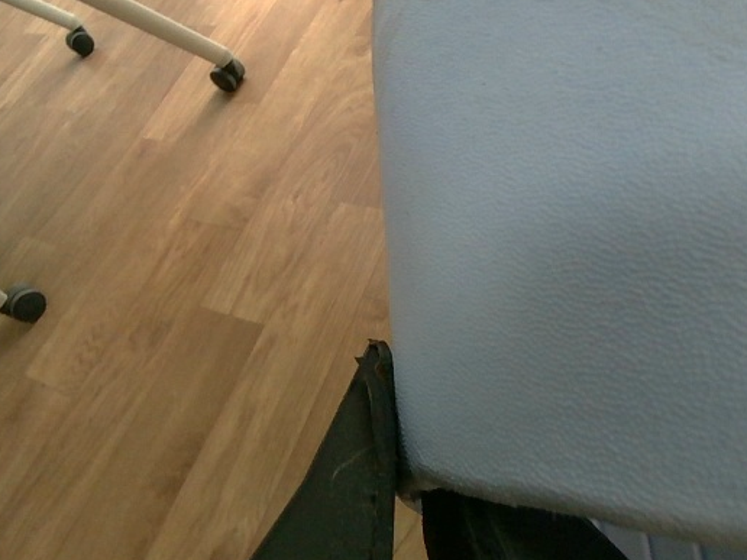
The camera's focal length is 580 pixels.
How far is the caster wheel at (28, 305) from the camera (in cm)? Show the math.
Actual span ≈ 5.2 cm
Edge pixels: (7, 296), (42, 312)
Span in pixels = √((42 − 7)² + (312 − 296)²) = 38 px
Distance from the camera = focal length × actual span / span in pixels = 580 × 5.2 / 38 = 79.4 cm
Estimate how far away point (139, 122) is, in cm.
103.7
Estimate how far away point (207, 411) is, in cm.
65.8
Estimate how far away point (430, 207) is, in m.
0.073
